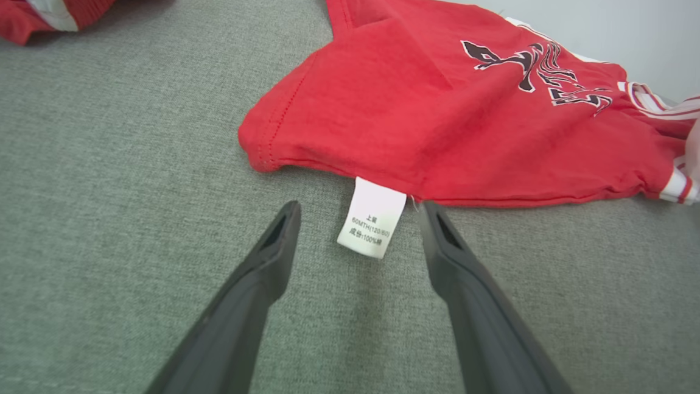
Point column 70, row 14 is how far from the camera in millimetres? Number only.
142
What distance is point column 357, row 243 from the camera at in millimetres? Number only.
119
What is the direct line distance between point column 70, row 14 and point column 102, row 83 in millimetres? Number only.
41
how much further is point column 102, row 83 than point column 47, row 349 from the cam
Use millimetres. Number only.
47
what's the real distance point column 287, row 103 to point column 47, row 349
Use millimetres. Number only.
127
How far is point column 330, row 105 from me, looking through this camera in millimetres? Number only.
142
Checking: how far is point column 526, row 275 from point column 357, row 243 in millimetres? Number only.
93
